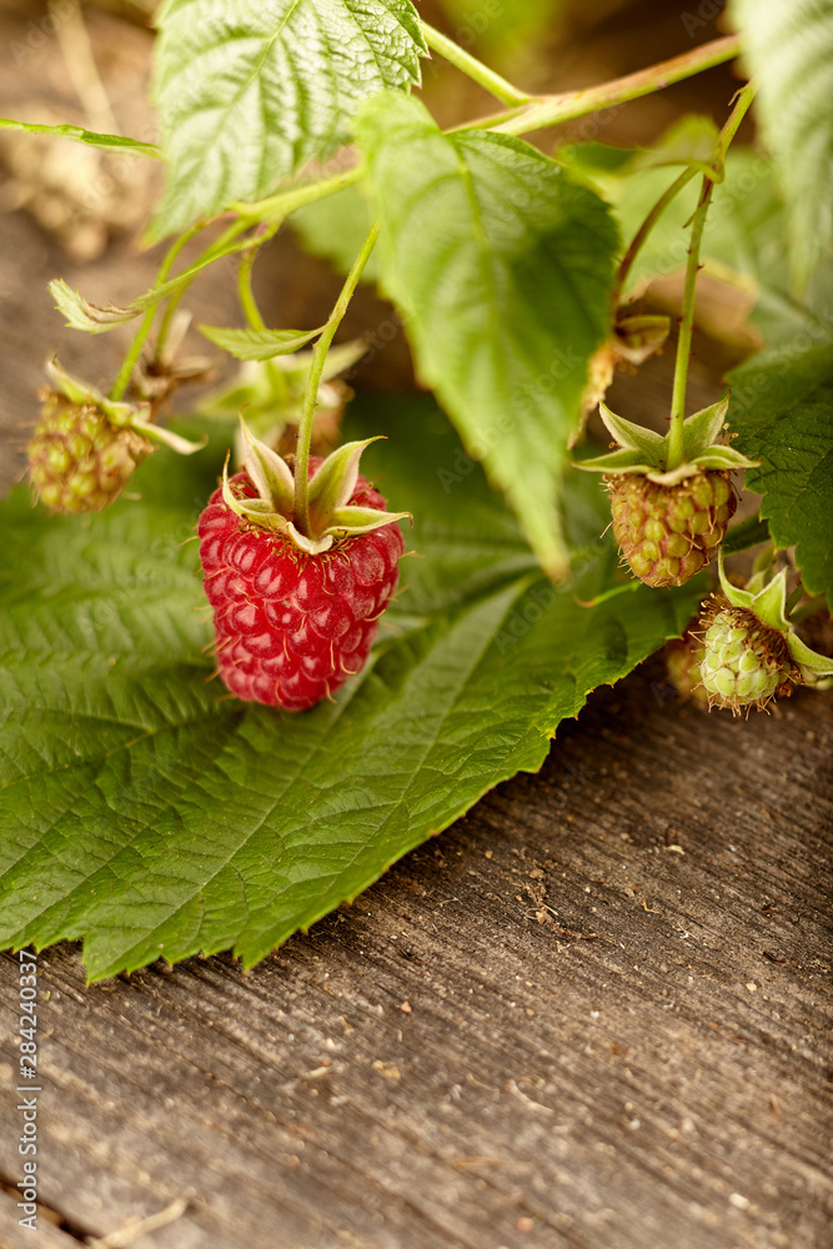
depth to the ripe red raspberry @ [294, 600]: 16.5 centimetres.
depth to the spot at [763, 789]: 17.7 centimetres.
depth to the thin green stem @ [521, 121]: 16.3 centimetres.
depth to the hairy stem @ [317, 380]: 15.9 centimetres.
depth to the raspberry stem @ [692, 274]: 16.1 centimetres.
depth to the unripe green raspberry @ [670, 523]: 15.7 centimetres.
